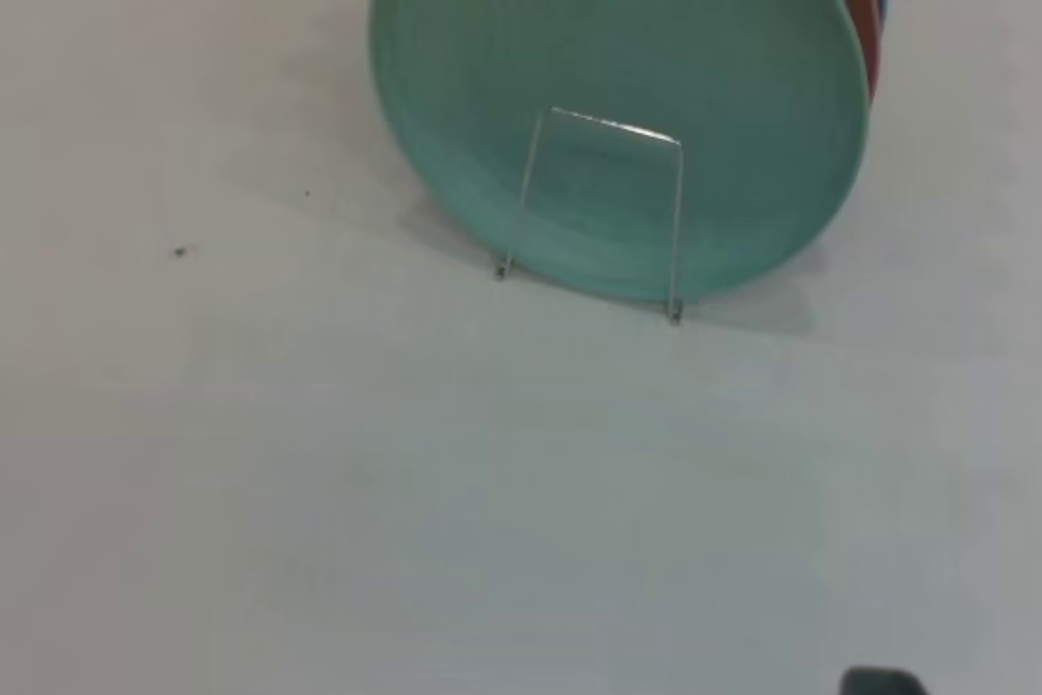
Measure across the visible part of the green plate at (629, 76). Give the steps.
True size ~ 20.1 cm
Edge pixels: (409, 160), (860, 160)
Size in pixels = 860 - 409 = 451 px
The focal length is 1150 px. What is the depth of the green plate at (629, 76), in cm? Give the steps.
Distance = focal length * true size / size in pixels = 1150 * 20.1 / 451 = 51.3 cm
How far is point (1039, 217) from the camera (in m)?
0.595
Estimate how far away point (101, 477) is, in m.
0.468
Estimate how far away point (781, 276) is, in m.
0.559
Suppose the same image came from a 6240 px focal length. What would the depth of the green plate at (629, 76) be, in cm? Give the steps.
Distance = focal length * true size / size in pixels = 6240 * 20.1 / 451 = 278.1 cm
